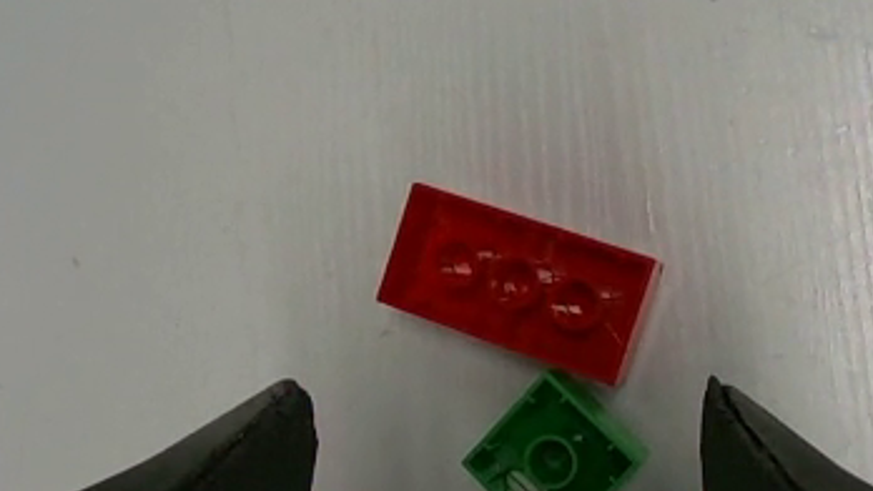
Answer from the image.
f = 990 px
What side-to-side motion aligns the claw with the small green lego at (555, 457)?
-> 8 mm to the right.
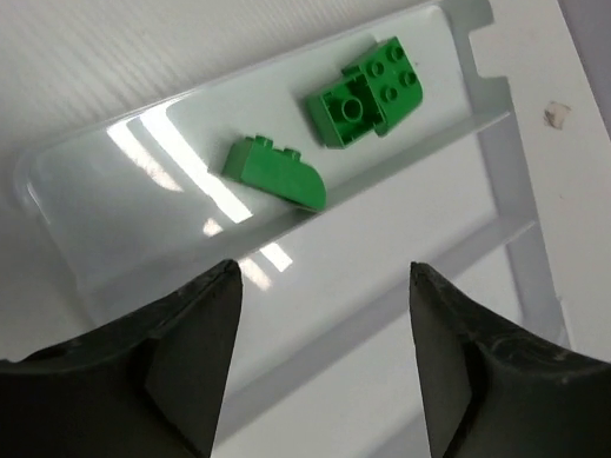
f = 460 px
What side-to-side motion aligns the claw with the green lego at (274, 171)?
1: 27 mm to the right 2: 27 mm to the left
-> 2
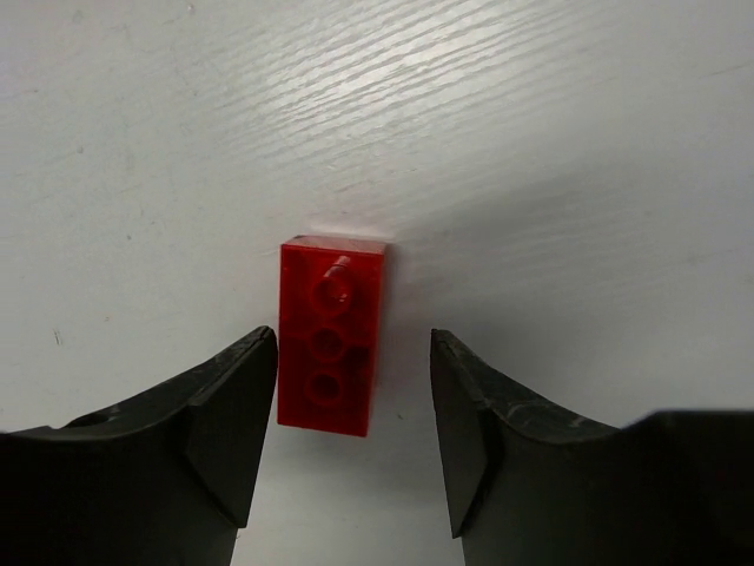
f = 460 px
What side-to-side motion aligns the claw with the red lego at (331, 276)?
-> 6 mm to the left.
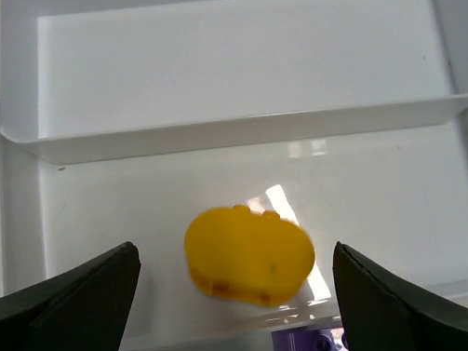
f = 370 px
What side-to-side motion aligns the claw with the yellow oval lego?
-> 5 mm to the right.
